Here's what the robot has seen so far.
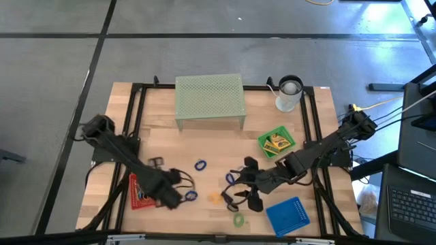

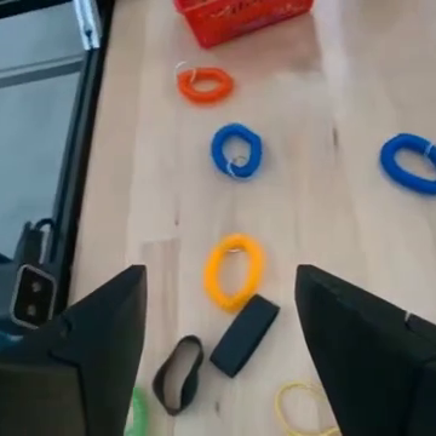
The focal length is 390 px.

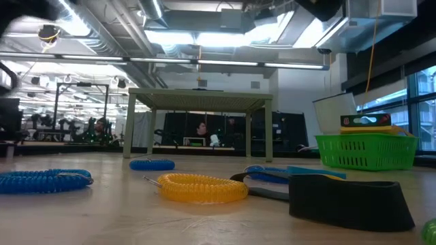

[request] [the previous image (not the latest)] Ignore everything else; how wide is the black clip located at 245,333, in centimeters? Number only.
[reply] 2.2
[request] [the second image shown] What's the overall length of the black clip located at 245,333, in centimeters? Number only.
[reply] 5.7
